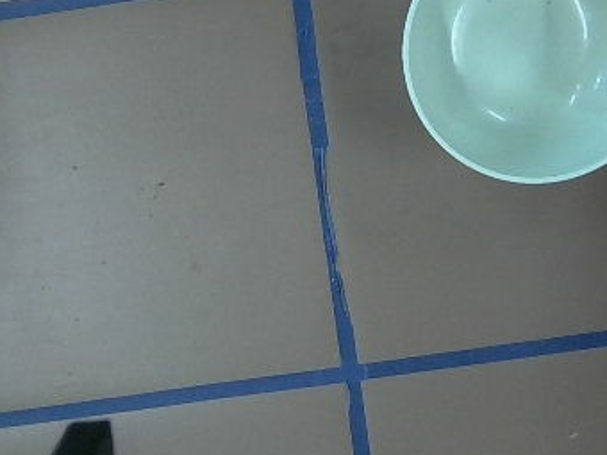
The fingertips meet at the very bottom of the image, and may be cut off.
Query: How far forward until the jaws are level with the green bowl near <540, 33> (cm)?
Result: ~31 cm.
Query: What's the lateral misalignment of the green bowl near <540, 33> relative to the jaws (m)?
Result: Right: 0.12 m.
